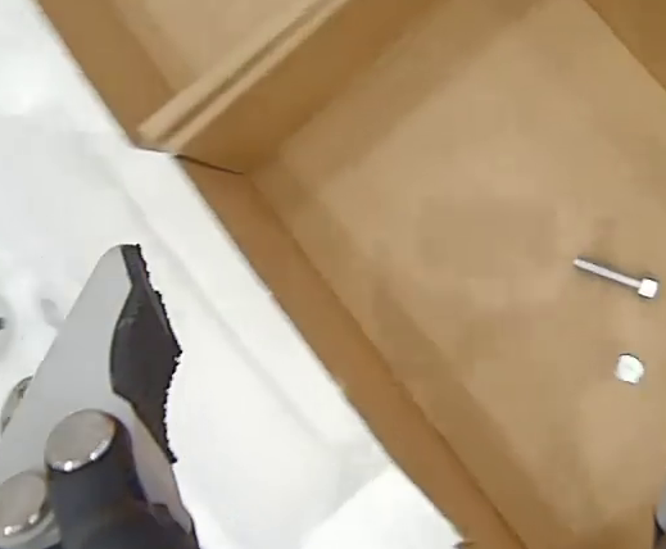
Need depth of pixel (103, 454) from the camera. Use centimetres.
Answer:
Around 8.3 centimetres
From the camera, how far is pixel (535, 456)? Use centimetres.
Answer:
Around 30.4 centimetres
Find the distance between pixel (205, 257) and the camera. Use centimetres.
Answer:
Around 36.9 centimetres
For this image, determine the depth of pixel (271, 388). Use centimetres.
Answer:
Around 35.8 centimetres
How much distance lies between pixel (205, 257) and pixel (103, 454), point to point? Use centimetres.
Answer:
Around 29.1 centimetres
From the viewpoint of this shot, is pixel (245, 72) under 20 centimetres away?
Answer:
Nope
